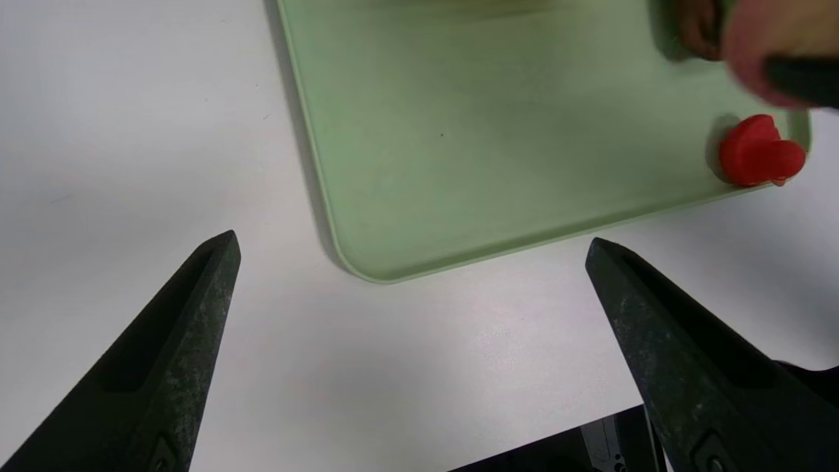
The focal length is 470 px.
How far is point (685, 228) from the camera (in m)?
0.357
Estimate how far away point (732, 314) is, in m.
0.370
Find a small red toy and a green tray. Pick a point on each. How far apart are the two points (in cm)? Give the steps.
Small red toy: pixel (762, 158), depth ≈ 33.1 cm
Green tray: pixel (516, 126), depth ≈ 32.3 cm
Gap in the image plane ≈ 18.0 cm
Depth gap = 33.1 − 32.3 = 0.8 cm
Distance = √(gap in the image plane² + depth gap²) = √(18.0² + 0.8²) = 18.0 cm
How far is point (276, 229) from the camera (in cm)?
29.7
